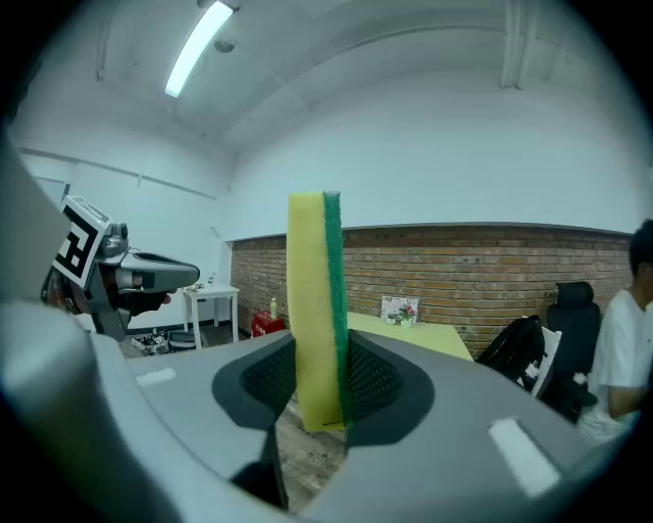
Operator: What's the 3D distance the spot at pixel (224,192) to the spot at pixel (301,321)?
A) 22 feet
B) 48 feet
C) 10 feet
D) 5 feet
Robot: C
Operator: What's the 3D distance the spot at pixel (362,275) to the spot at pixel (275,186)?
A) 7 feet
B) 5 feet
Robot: B
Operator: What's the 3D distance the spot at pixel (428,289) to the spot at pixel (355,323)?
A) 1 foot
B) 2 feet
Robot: B
